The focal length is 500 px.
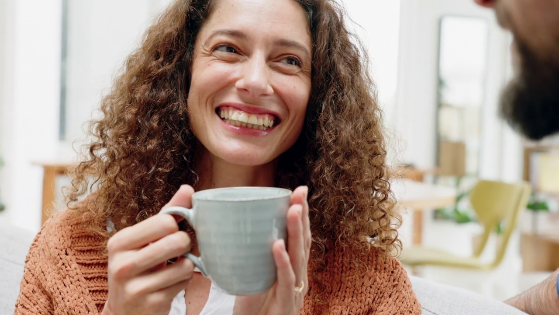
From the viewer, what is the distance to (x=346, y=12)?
3.89ft

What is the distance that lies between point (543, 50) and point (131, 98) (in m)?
0.94

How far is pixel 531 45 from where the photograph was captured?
0.37 m

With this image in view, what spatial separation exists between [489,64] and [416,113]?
1527 mm

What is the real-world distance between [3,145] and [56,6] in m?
1.06

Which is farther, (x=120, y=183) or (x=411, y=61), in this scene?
(x=411, y=61)

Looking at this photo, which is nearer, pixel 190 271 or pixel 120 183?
pixel 190 271

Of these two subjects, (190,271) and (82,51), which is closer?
(190,271)

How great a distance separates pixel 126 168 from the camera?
108 cm

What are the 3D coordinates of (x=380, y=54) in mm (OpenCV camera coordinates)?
(599, -610, 2971)

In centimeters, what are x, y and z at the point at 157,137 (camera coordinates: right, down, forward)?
(-27, -4, 110)

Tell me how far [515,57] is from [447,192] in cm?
254

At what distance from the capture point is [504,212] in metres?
2.67

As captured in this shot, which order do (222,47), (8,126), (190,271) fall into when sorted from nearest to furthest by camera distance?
(190,271), (222,47), (8,126)

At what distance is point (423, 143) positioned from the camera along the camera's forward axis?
4570mm

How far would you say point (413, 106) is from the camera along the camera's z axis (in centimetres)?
434

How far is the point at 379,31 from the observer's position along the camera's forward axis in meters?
2.88

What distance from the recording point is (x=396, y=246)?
1056 millimetres

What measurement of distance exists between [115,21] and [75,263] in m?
3.00

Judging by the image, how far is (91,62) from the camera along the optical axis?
12.2 feet

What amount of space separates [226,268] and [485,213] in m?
2.53

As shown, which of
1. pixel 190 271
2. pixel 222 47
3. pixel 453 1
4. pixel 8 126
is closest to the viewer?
pixel 190 271

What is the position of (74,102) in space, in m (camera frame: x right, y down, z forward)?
(-1.56, -0.42, 3.80)
